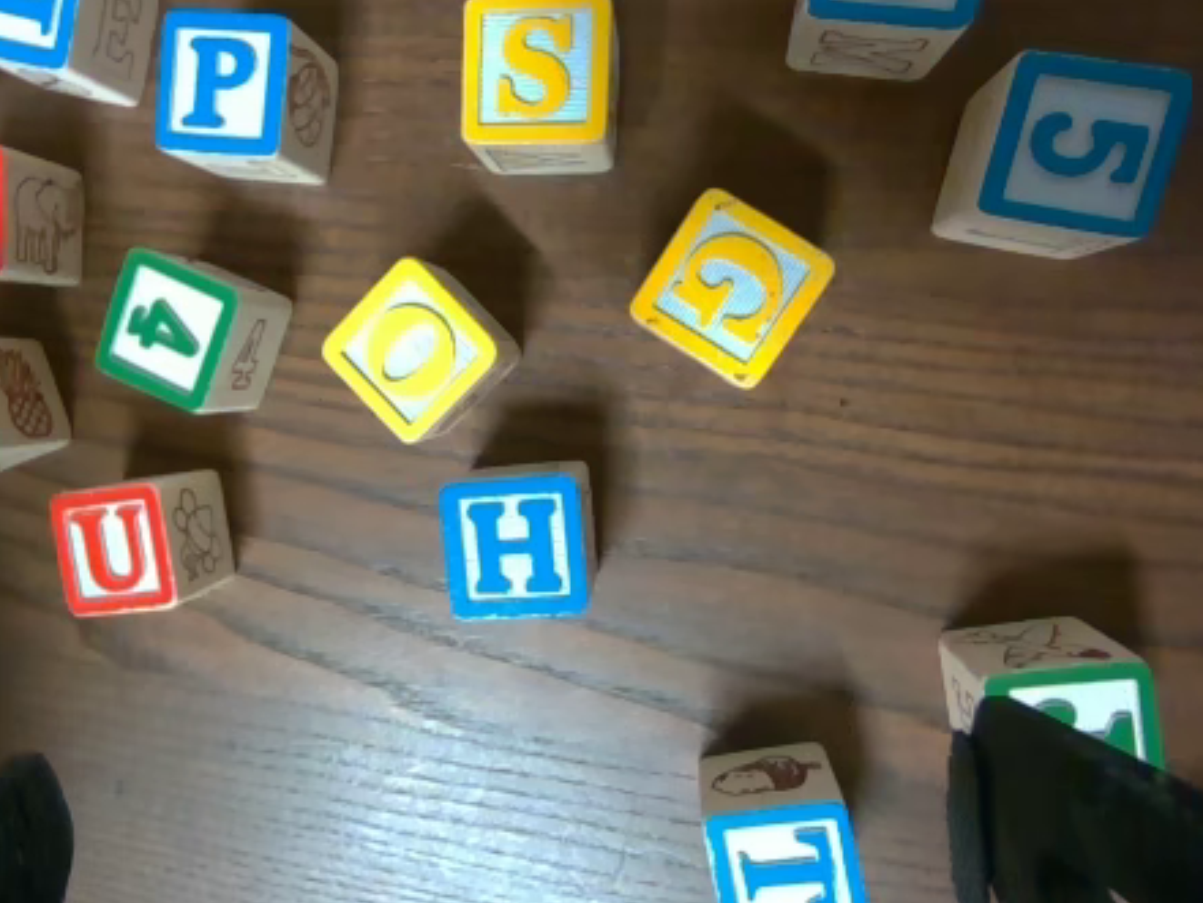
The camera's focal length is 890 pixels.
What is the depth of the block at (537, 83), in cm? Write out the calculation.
True size ≈ 3.1 cm
Edges: (465, 83), (617, 83)
Size in the image = 617 - 465 = 152 px
Depth = focal length * true size / size in the image = 890 * 3.1 / 152 = 18.2 cm
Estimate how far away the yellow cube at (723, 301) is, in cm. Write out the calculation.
True size ≈ 2.9 cm
Edges: (691, 353), (773, 225)
Size in the image = sqrt((773 - 691)^2 + (353 - 225)^2) = 152 px
Depth = focal length * true size / size in the image = 890 * 2.9 / 152 = 17.0 cm
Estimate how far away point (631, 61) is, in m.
0.203
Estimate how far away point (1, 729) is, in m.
0.260
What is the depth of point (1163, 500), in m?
0.191
